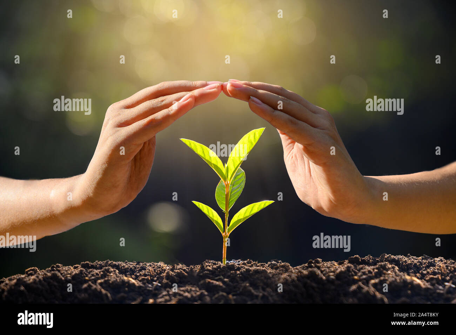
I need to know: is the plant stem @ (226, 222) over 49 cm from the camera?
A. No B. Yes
A
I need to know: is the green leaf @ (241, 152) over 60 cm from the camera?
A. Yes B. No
B
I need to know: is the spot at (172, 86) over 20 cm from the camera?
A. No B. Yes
B
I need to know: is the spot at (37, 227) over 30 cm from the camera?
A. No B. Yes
B
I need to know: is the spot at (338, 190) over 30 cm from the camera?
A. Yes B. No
A
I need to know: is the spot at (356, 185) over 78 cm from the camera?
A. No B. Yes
A
